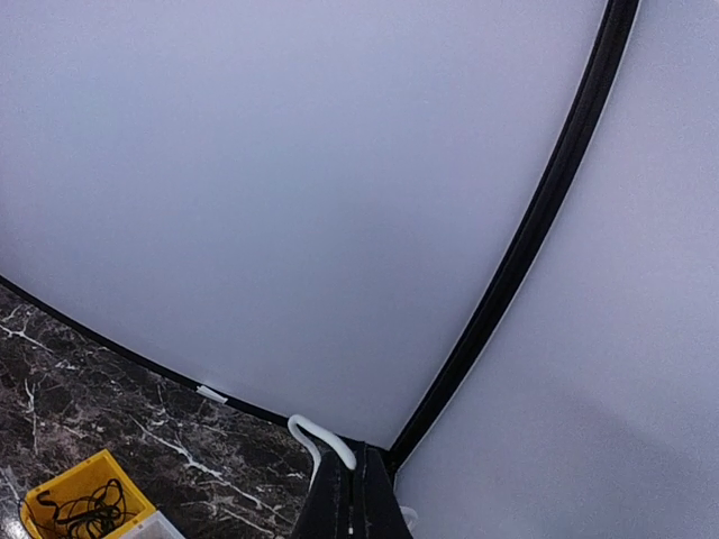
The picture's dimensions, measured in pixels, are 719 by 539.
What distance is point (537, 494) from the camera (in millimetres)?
263

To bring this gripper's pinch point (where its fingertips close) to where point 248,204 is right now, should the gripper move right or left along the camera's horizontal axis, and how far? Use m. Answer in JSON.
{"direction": "left", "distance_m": 0.143}

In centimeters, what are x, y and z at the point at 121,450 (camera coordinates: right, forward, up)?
(-36.9, 50.4, -29.3)

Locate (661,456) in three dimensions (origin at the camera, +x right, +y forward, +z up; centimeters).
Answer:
(18.6, 15.8, -11.1)

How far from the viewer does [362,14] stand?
1.293 ft

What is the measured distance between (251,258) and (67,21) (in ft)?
1.754

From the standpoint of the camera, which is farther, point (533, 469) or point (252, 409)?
point (252, 409)

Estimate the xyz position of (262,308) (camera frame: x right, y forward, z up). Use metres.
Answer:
(-0.138, 0.600, -0.060)

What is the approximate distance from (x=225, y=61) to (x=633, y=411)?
573mm

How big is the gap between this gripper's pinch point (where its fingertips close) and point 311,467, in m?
0.592

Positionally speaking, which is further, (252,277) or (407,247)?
(252,277)

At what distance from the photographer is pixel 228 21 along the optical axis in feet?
1.373

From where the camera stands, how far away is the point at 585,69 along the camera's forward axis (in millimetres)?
361

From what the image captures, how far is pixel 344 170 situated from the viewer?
0.487 meters

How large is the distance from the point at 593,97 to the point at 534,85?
0.250ft

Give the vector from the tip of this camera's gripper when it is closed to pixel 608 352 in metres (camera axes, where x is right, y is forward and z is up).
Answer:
(0.205, 0.159, -0.013)

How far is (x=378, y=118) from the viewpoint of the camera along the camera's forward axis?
0.451 metres

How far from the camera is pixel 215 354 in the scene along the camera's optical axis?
662 mm

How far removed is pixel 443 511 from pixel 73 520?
50.3 cm

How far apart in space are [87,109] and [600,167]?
0.739 meters

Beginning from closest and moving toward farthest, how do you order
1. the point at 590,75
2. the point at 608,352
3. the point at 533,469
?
the point at 608,352, the point at 533,469, the point at 590,75

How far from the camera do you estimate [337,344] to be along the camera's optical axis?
0.607 m

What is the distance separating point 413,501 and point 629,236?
1.634 feet

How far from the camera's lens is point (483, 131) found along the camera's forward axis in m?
0.435

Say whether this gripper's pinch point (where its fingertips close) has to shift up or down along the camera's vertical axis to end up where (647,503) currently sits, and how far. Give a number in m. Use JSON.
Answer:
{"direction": "down", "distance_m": 0.086}

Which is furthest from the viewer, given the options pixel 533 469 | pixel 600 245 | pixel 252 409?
pixel 252 409

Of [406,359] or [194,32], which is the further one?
[406,359]
